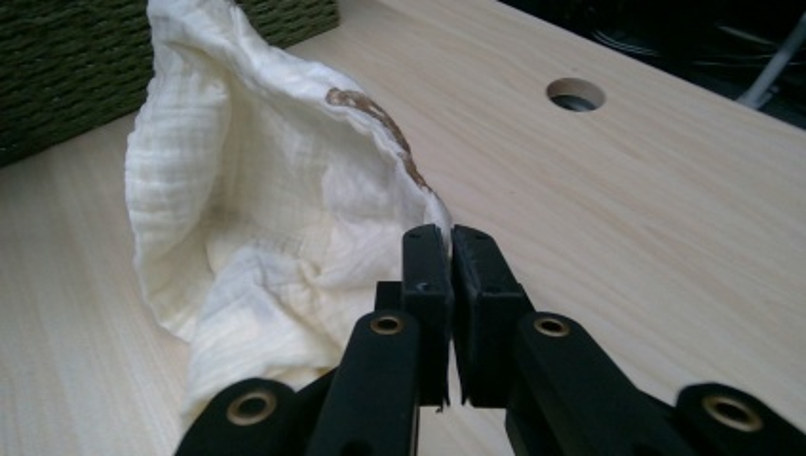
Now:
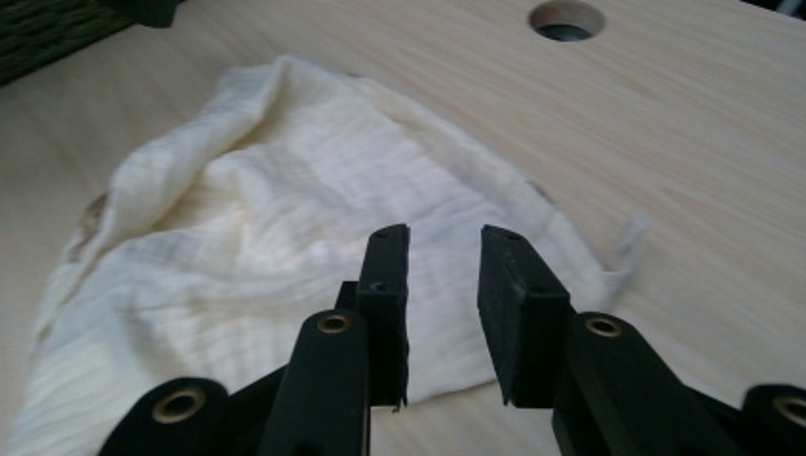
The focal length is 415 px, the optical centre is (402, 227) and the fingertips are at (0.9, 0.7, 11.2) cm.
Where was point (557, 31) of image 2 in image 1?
[568, 100]
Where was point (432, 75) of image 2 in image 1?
[473, 129]
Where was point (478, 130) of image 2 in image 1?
[508, 174]
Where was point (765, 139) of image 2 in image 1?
[718, 195]
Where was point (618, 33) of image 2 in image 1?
[615, 108]
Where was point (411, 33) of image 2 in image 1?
[455, 95]
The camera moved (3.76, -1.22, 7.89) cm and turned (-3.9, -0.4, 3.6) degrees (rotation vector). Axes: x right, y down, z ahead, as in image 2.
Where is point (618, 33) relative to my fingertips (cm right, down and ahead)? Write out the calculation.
Match in image 1: (615, 108)
Lens distortion: small
Corrected for the turn = (615, 108) rotated by (3.9, 0.4, -3.6) degrees = (615, 63)
Disparity in y = 63 − 33 = 30 px
Pixels from centre = 63 − 227 = -164 px
Depth = (focal length × move down − pixels from centre × move ahead) / disparity = (415 × (-1.22) − (-164) × 7.89) / 30 = (-506.3 − (-1293.96)) / 30 = 787.66 / 30 = 26.3 cm
Right of the camera ≈ 13.9 cm
Down from the camera ≈ -12.5 cm
Offset = (right, down, depth) − fingertips = (13.9, -12.5, 26.3) − (0.9, 0.7, 11.2) = (13.0, -13.2, 15.1) cm
Between the fingers? no
